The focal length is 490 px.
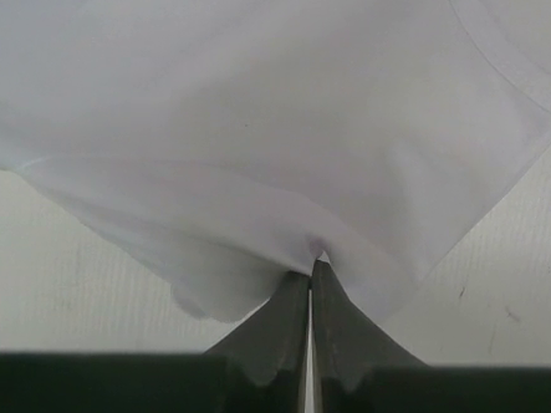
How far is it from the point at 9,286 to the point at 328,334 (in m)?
0.242

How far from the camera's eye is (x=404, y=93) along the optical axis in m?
0.239

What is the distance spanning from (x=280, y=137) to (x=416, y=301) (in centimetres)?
11.0

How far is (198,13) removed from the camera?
0.799 feet

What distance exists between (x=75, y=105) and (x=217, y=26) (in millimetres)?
82

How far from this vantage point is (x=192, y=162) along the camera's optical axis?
25.4 centimetres

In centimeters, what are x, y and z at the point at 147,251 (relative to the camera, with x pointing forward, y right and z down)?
(25.5, -6.6, 2.4)

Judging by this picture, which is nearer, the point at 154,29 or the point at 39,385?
the point at 39,385

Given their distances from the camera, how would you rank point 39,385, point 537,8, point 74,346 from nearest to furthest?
point 39,385
point 537,8
point 74,346

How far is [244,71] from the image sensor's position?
244mm

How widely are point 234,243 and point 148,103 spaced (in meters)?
0.082

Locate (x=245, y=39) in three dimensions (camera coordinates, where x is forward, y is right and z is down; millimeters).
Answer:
(241, -14, -82)

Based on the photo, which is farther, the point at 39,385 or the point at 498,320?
the point at 498,320

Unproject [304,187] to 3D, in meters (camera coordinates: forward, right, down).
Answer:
(0.250, 0.015, -0.010)

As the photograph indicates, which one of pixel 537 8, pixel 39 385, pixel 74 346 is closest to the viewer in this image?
pixel 39 385

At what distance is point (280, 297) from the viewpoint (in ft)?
0.362

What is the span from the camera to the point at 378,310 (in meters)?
0.248

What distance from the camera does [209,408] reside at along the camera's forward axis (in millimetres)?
32

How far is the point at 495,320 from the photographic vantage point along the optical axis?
24.2cm

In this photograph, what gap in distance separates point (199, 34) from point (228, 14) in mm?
17

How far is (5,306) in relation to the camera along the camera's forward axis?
0.274m

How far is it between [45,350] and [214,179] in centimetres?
13.5
